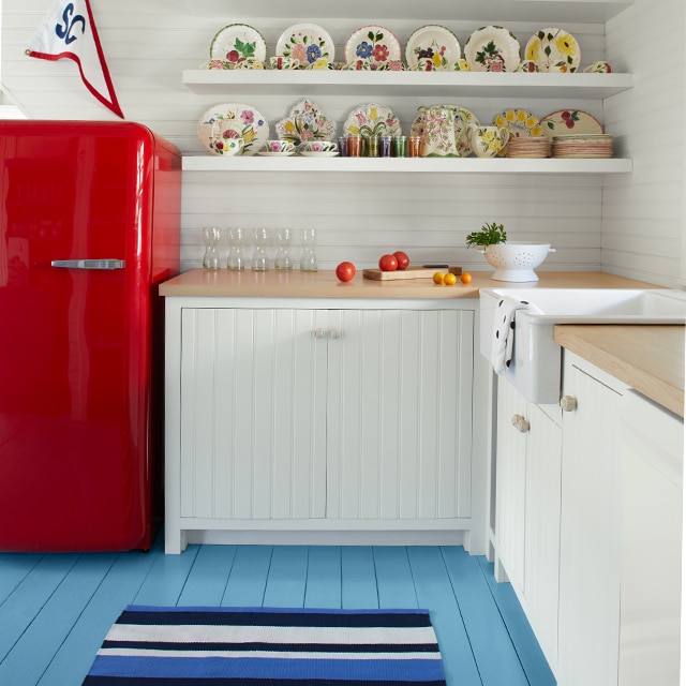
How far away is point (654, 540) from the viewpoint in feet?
4.80

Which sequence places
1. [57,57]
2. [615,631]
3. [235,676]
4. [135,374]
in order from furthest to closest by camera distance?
[57,57]
[135,374]
[235,676]
[615,631]

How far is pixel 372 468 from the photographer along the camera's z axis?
3.14 meters

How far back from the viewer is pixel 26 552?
316 centimetres

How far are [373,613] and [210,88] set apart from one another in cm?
204

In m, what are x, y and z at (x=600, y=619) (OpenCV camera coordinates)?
(0.50, 0.53, 1.78)

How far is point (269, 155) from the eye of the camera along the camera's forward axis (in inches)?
136

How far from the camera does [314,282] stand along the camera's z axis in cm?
319

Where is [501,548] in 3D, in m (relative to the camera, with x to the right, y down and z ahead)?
(0.48, 0.63, 2.83)

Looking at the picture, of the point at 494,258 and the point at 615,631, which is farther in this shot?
the point at 494,258

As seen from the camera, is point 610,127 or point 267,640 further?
point 610,127

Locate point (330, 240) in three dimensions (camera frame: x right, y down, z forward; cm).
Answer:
(-5, -42, 375)

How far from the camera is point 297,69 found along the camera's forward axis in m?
3.57

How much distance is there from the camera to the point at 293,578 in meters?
2.97

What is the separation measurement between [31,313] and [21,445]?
17.2 inches

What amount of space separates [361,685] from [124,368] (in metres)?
1.29

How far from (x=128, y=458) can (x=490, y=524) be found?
47.9 inches

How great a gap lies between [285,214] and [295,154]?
286 mm

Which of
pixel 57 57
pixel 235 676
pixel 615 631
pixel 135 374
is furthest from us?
pixel 57 57

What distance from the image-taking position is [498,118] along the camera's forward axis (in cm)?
370

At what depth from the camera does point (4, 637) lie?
251 cm

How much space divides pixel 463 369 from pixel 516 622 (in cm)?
85

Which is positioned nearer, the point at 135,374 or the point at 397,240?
the point at 135,374
